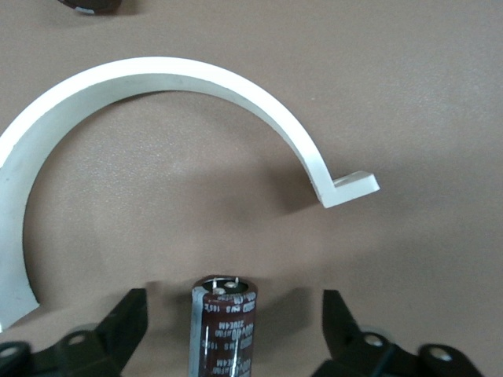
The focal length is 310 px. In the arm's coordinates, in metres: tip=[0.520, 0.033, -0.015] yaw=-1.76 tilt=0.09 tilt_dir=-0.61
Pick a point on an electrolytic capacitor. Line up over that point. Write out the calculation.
Electrolytic capacitor: pixel (224, 330)
Spot straight below the gripper: (234, 306)
Error right in the picture ≈ -0.003 m
Error up in the picture ≈ 0.004 m
Picture right, in the arm's axes = (cos(yaw), sin(yaw)) = (cos(-1.76), sin(-1.76)) = (-0.188, -0.982)
Picture up, in the arm's axes = (-sin(yaw), cos(yaw)) = (0.982, -0.188)
Move = error right * picture right + error up * picture up = -0.003 * (-0.188, -0.982) + 0.004 * (0.982, -0.188) = (0.004, 0.002) m
Goal = tip + move = (0.520, 0.033) + (0.004, 0.002) = (0.524, 0.035) m
Length of the move = sqrt(0.004^2 + 0.002^2) = 0.004 m
Lined up to begin with (within 0.02 m)? 0.004 < 0.02, so yes
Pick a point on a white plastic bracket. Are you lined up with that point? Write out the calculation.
White plastic bracket: pixel (181, 75)
Spot straight below the gripper: (234, 306)
Error right in the picture ≈ -0.019 m
Error up in the picture ≈ 0.111 m
Picture right, in the arm's axes = (cos(yaw), sin(yaw)) = (cos(-1.76), sin(-1.76)) = (-0.188, -0.982)
Picture up, in the arm's axes = (-sin(yaw), cos(yaw)) = (0.982, -0.188)
Move = error right * picture right + error up * picture up = -0.019 * (-0.188, -0.982) + 0.111 * (0.982, -0.188) = (0.113, -0.002) m
Goal = tip + move = (0.520, 0.033) + (0.113, -0.002) = (0.633, 0.031) m
Length of the move = sqrt(0.113^2 + (-0.002)^2) = 0.113 m
Lined up (within 0.02 m)? 0.113 >= 0.02, so no
